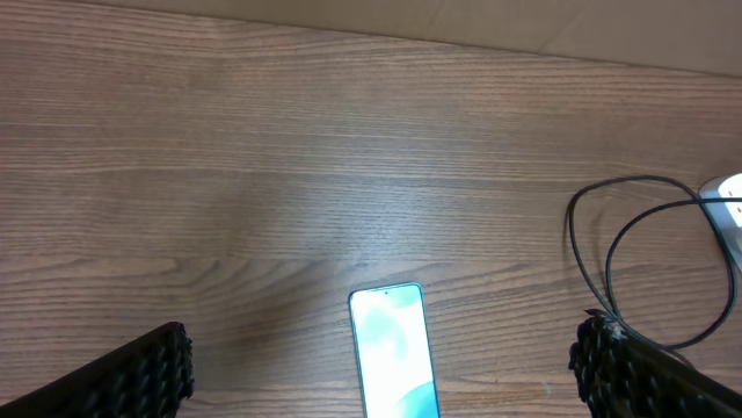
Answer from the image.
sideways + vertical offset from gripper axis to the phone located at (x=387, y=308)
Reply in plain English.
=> The alignment correction needed for the phone located at (x=387, y=308) in the gripper's frame is 0.6 in to the right and 7.4 in down.
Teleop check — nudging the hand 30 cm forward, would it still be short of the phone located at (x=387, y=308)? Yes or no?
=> No.
